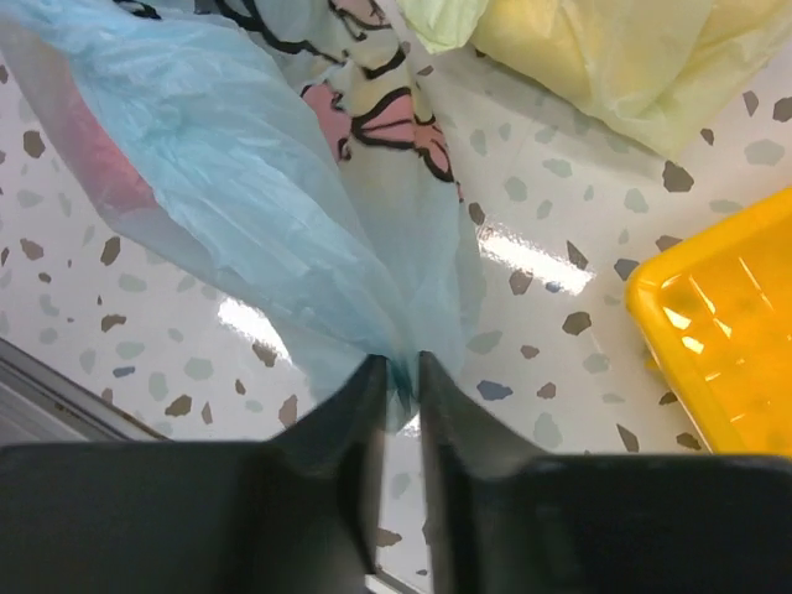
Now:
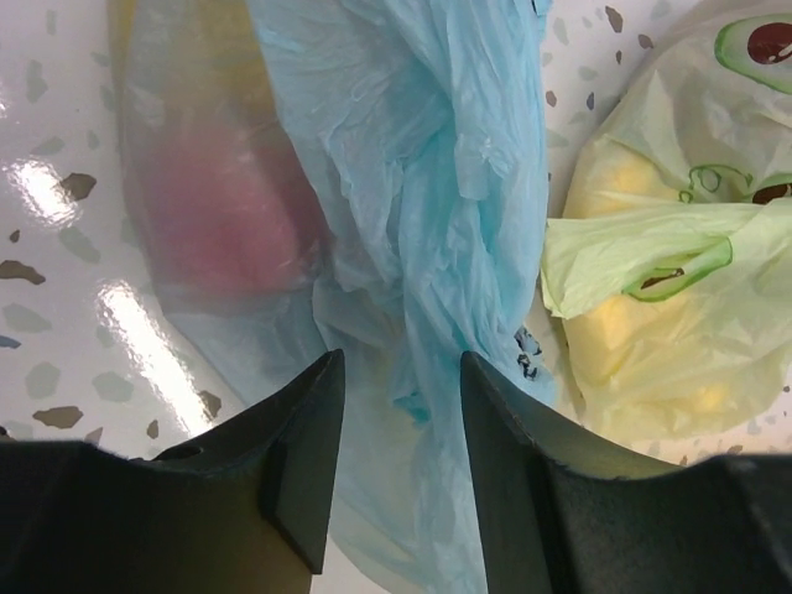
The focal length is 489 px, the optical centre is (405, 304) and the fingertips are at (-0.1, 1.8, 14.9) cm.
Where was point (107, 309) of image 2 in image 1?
[167, 316]
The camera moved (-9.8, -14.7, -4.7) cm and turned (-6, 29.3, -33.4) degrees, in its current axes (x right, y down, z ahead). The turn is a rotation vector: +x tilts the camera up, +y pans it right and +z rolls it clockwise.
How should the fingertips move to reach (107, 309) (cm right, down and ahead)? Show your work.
Same point in image 1: (167, 316)
Lens distortion: small
Without the rotation = (167, 316) rotated by (6, -29.3, 33.4) degrees = (-209, -52)
Parallax in y = -52 - 309 = -361 px
Pixels from centre = -52 - 304 = -356 px
Depth = (focal length × move down - pixels from centre × move ahead) / parallax = (489 × (-14.7) - (-356) × (-4.7)) / (-361) = (-7188.3 - 1673.2) / (-361) = -8861.5 / (-361) = 24.5 cm
Right of the camera ≈ -15.2 cm
Down from the camera ≈ 0.3 cm
From the fingertips = (right, down, depth) - fingertips = (-15.2, 0.3, 24.5) - (-0.1, 1.8, 14.9) = (-15.1, -1.5, 9.6) cm
Between the fingers? no
